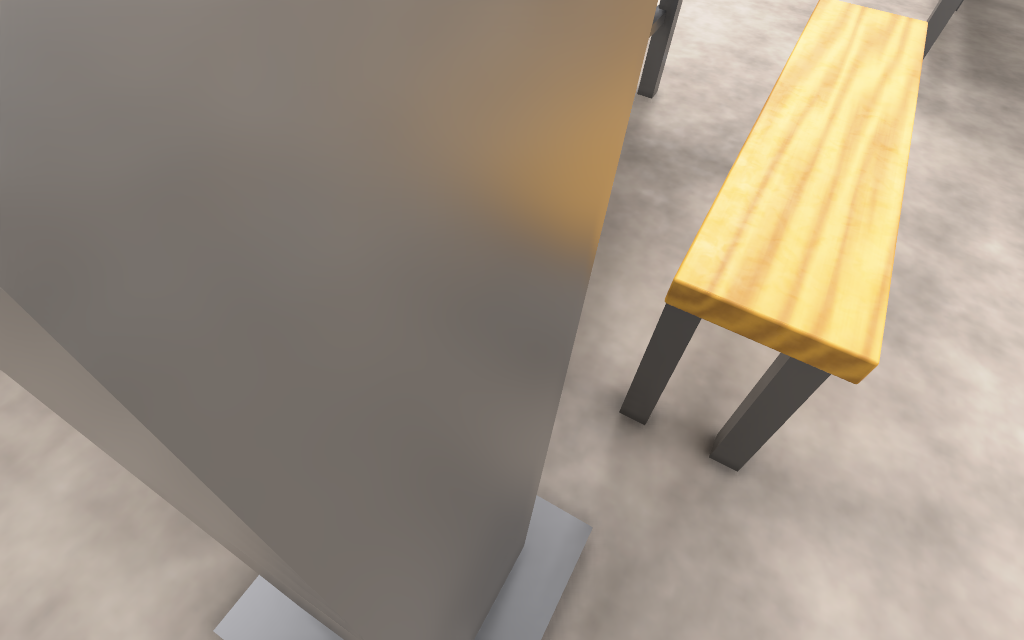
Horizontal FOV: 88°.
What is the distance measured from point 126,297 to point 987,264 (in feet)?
6.612

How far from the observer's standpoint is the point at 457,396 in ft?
0.750

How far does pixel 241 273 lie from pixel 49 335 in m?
0.028

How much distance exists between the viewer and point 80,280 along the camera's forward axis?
6.8 cm

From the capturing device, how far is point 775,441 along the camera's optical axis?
111.7cm

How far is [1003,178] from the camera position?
178.6 cm

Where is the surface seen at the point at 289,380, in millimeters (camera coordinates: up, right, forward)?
(-13, -49, 117)

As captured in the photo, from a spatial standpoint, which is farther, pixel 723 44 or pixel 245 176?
pixel 723 44

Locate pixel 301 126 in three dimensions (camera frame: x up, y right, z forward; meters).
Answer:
(0.033, -0.036, 0.090)

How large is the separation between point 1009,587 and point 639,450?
68.7cm

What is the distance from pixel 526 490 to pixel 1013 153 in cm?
233.2

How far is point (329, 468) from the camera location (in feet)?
0.498

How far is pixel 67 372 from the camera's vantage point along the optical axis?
0.304 feet

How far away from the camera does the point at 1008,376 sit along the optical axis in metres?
1.259

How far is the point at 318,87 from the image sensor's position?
0.294 ft

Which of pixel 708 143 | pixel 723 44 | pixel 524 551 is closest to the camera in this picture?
pixel 524 551

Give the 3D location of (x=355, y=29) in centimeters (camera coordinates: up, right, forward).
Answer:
(5.0, -2.7, 9.1)

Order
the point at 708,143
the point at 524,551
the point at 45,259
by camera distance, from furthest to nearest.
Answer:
the point at 708,143 > the point at 524,551 > the point at 45,259

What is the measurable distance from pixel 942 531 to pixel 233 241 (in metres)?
1.341

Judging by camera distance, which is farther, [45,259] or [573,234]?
[573,234]

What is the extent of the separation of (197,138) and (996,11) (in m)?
4.035

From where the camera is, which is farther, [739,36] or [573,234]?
[739,36]

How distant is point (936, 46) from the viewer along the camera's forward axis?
2435 millimetres
